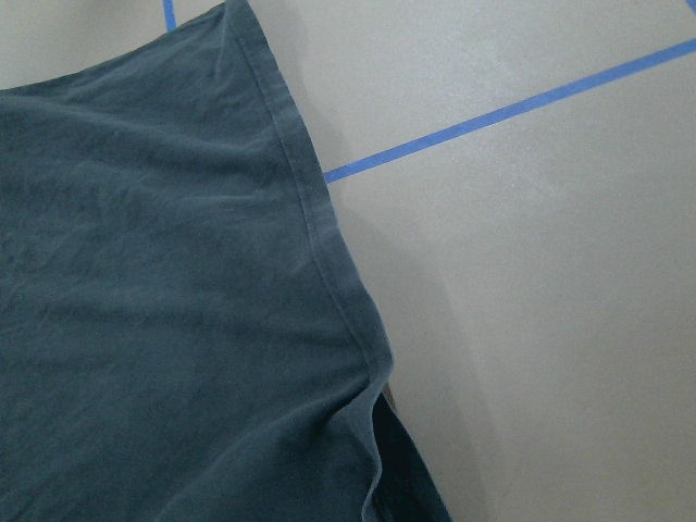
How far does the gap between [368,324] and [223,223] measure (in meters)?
0.14

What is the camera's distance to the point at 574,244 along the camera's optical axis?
0.32m

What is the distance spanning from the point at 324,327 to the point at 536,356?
0.431 feet

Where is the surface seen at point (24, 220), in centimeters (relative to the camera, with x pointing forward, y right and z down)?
(44.0, -28.5, -3.4)

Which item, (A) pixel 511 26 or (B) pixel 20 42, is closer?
(A) pixel 511 26

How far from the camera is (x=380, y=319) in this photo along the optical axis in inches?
11.81

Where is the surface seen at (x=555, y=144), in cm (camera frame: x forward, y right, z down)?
(34.5, 14.1, -7.9)

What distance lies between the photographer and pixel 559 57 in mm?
369

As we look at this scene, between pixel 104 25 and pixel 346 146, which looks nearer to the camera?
pixel 346 146

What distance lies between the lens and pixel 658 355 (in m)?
0.28

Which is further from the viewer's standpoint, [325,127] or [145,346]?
[325,127]

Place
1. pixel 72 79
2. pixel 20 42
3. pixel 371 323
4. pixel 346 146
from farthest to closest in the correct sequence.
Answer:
pixel 20 42
pixel 72 79
pixel 346 146
pixel 371 323

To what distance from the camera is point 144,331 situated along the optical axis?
1.189ft

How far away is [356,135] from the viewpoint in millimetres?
388

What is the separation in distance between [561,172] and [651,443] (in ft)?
0.56

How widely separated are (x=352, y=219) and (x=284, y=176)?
6.7cm

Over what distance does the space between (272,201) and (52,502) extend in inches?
9.97

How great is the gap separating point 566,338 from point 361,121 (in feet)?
0.71

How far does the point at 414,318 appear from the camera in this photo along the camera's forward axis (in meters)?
0.32

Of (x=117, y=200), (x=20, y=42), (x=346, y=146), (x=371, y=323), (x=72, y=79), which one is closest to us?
(x=371, y=323)

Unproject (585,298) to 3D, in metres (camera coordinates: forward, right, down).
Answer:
(0.304, 0.143, 0.024)

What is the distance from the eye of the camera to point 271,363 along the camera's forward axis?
0.33m

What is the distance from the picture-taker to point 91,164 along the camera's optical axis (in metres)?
0.44
